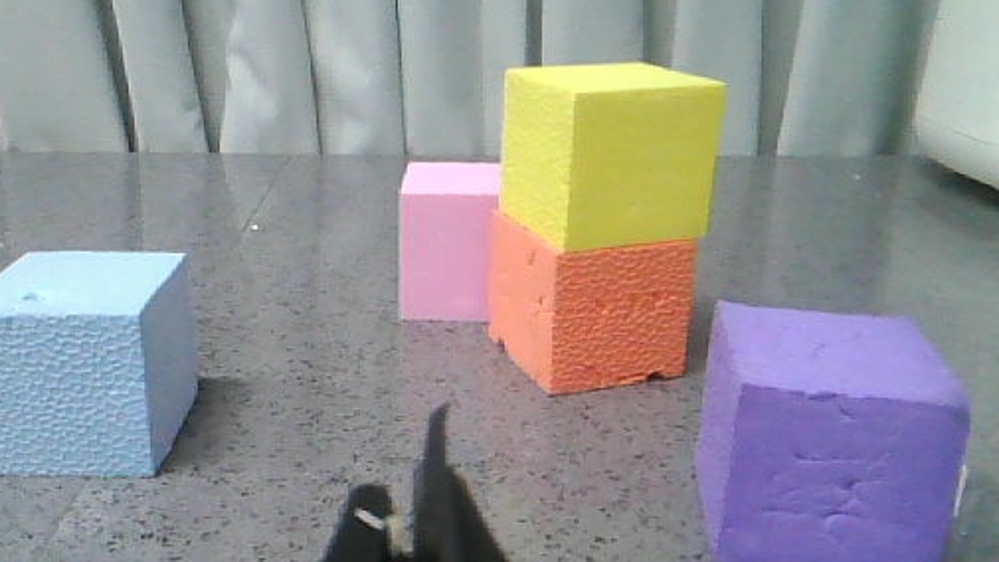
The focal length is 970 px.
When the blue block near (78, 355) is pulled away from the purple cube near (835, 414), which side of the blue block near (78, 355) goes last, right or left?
right
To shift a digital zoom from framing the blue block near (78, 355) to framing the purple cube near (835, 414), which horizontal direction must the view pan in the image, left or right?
right
